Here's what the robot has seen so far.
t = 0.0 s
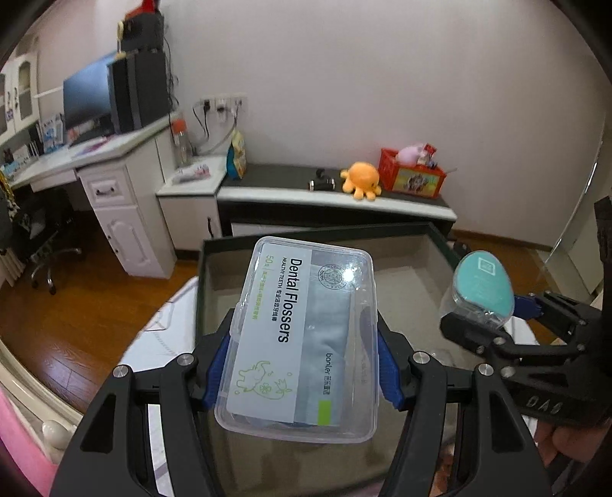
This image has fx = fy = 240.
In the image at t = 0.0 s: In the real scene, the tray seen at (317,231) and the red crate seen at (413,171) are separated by 40.6 inches, point to point.
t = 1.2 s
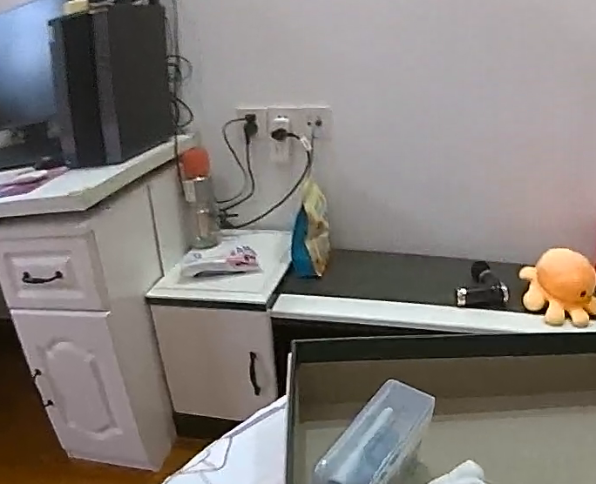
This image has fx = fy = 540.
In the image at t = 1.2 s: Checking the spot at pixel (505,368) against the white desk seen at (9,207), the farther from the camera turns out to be the white desk seen at (9,207).
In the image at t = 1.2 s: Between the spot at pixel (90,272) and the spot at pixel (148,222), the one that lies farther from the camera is the spot at pixel (148,222).
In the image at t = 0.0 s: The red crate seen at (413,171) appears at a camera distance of 41.0 inches.
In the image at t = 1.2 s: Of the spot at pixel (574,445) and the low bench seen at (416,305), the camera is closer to the spot at pixel (574,445).
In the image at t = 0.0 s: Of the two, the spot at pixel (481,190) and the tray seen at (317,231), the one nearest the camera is the tray seen at (317,231).
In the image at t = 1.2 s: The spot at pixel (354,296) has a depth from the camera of 48.0 inches.
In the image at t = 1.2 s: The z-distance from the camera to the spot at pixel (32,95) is 53.7 inches.
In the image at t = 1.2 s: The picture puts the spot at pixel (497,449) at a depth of 12.8 inches.
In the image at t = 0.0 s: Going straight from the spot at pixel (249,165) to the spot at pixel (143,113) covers 25.2 inches.
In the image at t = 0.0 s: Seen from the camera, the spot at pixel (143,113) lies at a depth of 28.3 inches.
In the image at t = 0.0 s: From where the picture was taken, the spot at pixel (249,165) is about 47.1 inches away.
